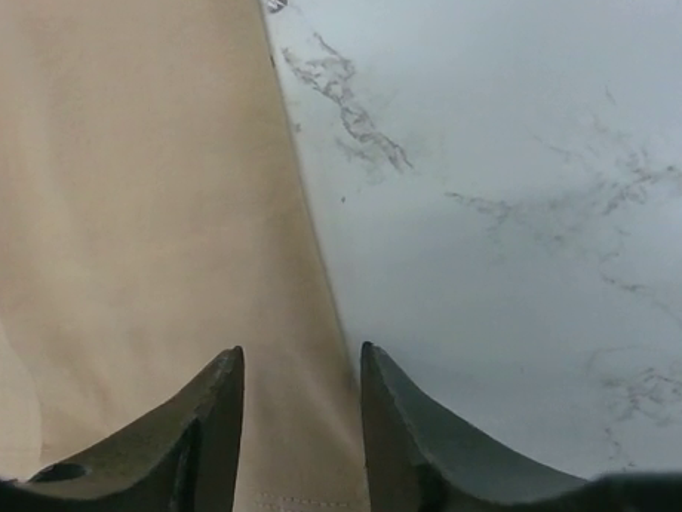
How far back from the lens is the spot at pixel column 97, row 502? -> 0.047 metres
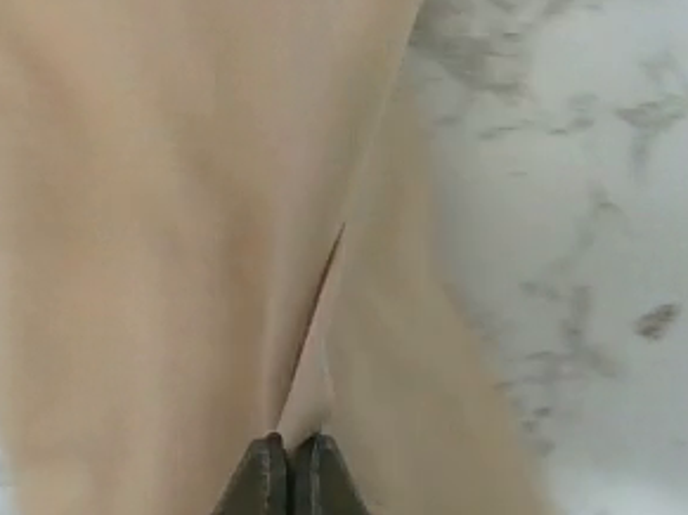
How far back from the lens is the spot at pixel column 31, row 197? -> 0.292 metres
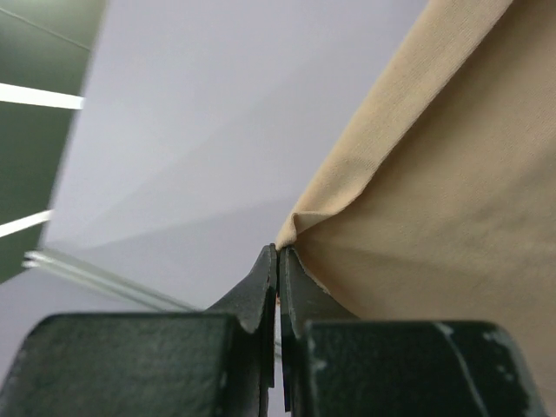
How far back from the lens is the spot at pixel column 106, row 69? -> 0.530 metres
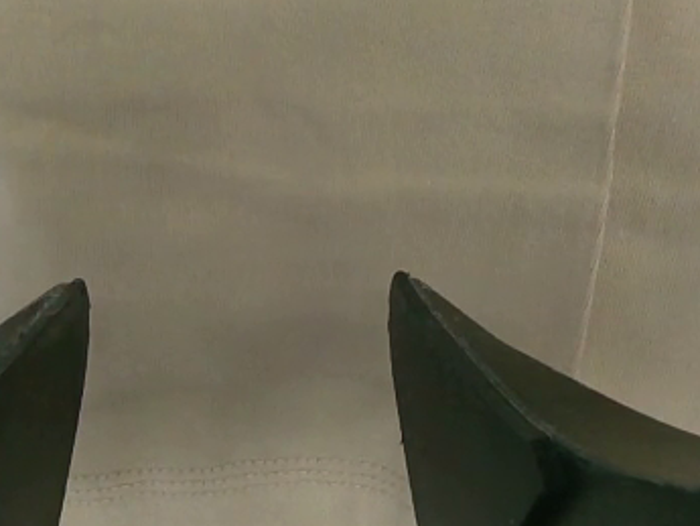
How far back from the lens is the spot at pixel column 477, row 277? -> 0.172 metres
